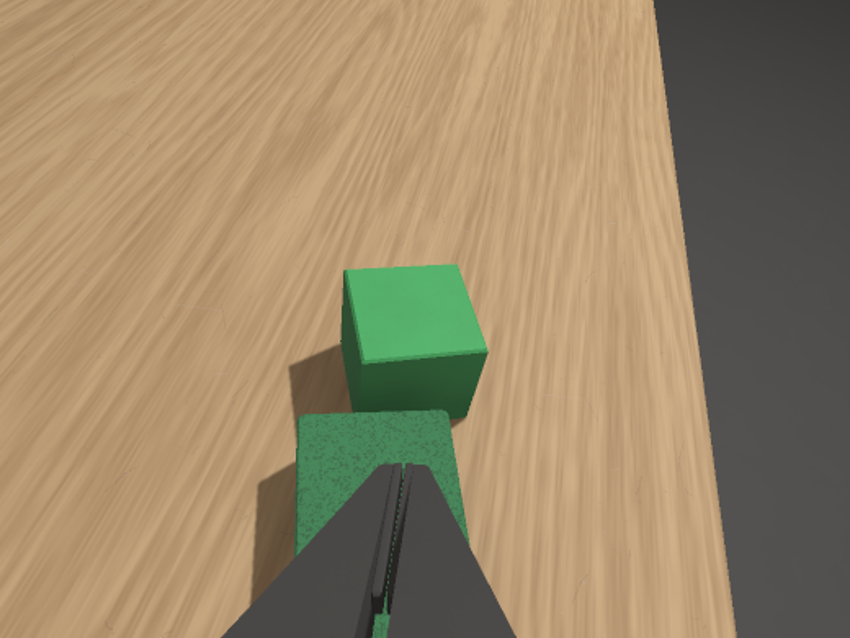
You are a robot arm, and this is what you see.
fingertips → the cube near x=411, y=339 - 15 cm
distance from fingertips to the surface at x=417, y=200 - 32 cm
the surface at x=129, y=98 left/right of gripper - Left
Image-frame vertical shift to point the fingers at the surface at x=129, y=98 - Up
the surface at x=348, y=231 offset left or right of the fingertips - Left: 6 cm
